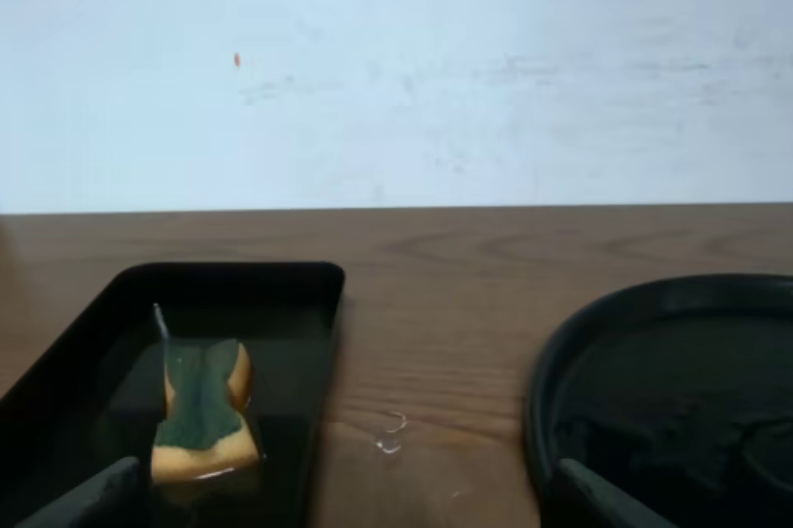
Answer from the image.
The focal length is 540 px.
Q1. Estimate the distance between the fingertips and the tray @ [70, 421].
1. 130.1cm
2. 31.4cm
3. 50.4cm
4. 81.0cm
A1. 2. 31.4cm

